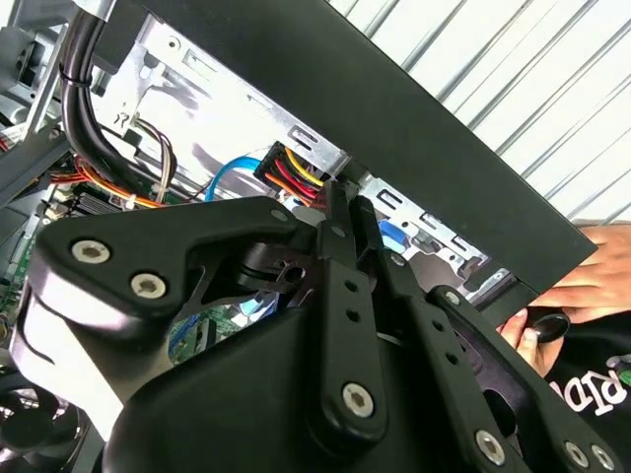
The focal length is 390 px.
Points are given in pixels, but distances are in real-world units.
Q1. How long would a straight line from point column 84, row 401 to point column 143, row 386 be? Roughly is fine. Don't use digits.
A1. Two centimetres.

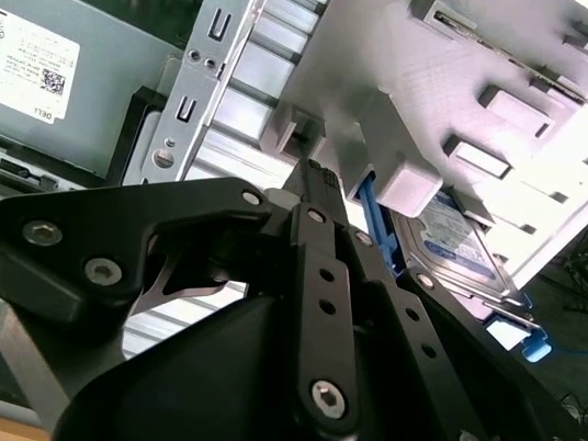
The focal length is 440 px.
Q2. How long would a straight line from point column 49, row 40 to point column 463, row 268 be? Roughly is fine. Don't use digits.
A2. Twenty-six centimetres.

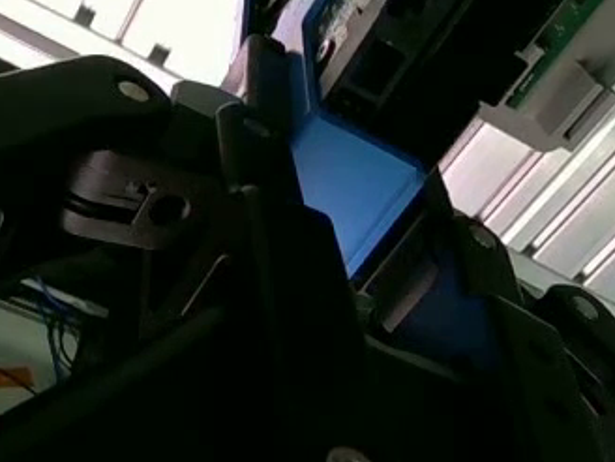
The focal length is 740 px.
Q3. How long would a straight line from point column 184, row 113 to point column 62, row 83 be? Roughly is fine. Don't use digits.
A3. Two centimetres.

